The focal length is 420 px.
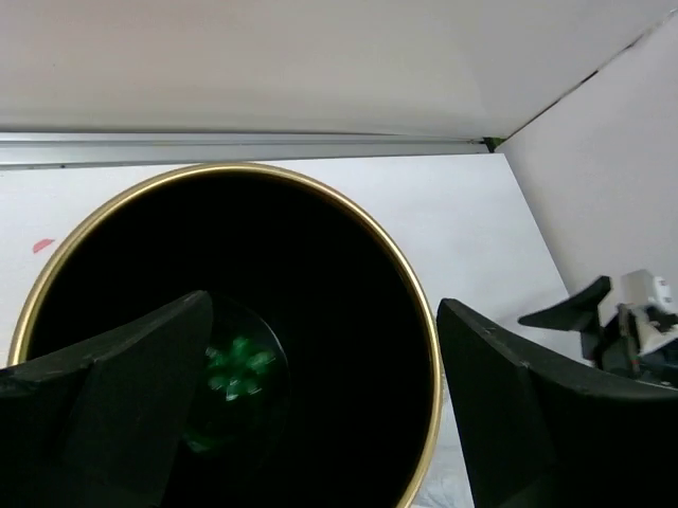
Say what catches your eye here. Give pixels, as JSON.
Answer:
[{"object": "binned bottle", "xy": [235, 370]}]

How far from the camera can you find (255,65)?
46.8 centimetres

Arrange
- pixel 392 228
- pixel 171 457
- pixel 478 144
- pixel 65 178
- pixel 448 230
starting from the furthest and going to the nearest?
pixel 478 144 > pixel 448 230 > pixel 392 228 > pixel 65 178 > pixel 171 457

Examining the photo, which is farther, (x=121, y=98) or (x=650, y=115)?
(x=650, y=115)

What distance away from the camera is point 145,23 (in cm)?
37.7

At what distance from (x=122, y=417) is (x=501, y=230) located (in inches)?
29.85

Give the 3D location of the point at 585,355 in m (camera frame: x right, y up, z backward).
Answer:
(0.303, -0.120, -0.507)

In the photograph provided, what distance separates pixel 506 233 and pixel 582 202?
147 millimetres

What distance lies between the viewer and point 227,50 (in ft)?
1.424

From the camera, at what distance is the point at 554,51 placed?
0.621m

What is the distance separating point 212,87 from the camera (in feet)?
1.575

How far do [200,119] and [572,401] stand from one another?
1.796 feet

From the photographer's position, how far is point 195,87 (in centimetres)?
47.2

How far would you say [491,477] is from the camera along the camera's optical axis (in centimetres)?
9.5

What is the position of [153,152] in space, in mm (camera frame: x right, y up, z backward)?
(-229, 129, -509)

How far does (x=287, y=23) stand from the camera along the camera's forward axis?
1.393 ft

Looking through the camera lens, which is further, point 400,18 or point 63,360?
point 400,18

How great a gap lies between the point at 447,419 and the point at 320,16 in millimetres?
516
